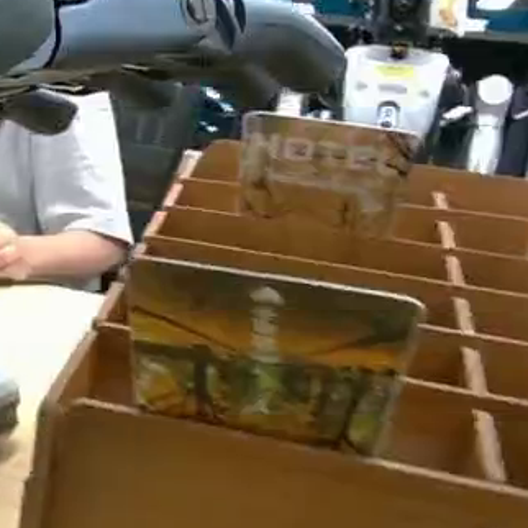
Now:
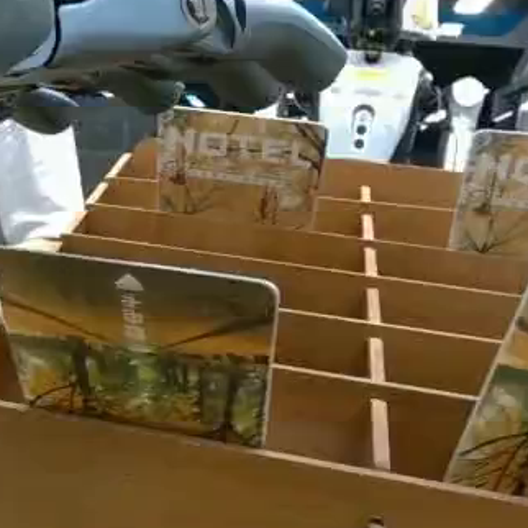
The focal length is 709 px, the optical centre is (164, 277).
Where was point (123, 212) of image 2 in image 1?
[202, 214]
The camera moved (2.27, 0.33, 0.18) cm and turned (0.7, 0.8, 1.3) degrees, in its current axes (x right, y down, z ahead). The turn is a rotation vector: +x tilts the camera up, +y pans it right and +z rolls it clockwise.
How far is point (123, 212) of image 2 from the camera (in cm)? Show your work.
In image 1: (202, 214)
Lens distortion: small
Corrected for the turn = (202, 214) rotated by (-0.7, -0.8, -1.3) degrees = (191, 222)
Disparity in x = 191 - 123 = 68 px
Pixels from centre = 191 - 164 = 27 px
Depth = (focal length * move right - pixels from centre * move ahead) / disparity = (709 * 2.27 - 27 * 0.18) / 68 = (1609.43 - 4.86) / 68 = 1604.57 / 68 = 23.6 cm
